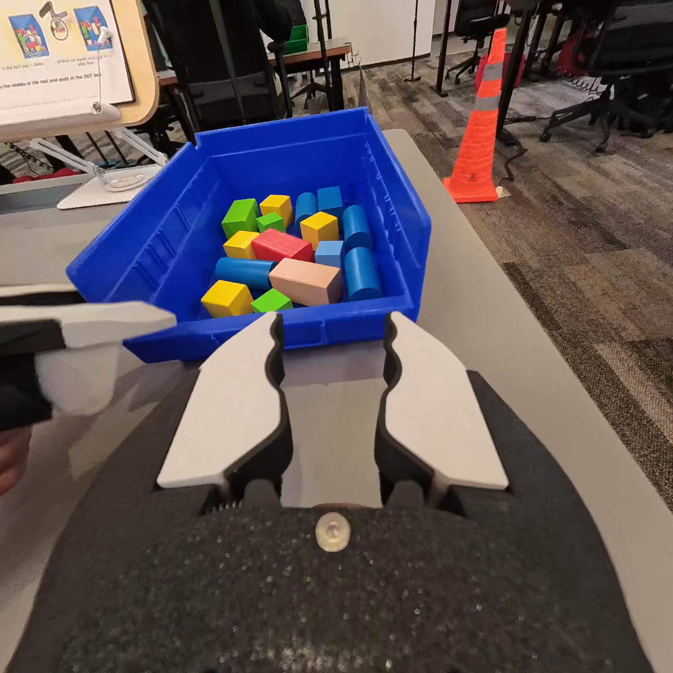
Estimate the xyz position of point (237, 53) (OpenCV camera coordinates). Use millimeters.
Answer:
(-463, -1325, 1321)

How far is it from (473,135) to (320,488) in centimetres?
194.0

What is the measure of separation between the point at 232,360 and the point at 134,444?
35 millimetres

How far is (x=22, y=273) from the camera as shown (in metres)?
0.378

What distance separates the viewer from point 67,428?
0.702 ft

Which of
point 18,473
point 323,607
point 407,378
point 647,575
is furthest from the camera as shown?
point 18,473

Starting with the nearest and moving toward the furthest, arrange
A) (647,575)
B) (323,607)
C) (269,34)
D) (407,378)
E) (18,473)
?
(323,607) < (407,378) < (647,575) < (18,473) < (269,34)

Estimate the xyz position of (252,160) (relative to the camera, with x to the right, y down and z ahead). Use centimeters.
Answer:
(-10.8, -22.6, 36.2)

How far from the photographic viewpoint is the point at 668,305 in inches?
41.20

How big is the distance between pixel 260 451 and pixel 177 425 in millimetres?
24

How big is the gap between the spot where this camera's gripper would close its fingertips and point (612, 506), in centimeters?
17.3

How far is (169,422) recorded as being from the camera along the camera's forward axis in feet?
0.241

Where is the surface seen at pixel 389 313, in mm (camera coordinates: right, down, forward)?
(23, -10, 122)

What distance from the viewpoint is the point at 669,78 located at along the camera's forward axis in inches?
74.15

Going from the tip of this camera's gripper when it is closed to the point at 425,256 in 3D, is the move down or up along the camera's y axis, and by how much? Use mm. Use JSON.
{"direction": "up", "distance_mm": 39}

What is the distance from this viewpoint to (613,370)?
0.907 meters

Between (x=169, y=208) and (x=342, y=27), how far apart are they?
595.0 centimetres

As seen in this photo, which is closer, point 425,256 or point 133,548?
point 133,548

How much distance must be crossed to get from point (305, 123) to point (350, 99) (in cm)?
448.7

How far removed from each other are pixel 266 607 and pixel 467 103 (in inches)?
163.40

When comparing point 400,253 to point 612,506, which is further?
point 400,253

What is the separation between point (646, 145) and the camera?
1904 mm

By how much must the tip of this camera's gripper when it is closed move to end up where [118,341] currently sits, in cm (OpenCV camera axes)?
(-12.0, 1.3, 1.2)

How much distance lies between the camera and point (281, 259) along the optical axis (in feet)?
0.912

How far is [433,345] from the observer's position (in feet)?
0.339

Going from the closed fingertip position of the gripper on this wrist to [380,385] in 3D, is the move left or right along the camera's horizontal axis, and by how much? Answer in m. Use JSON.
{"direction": "right", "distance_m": 0.033}
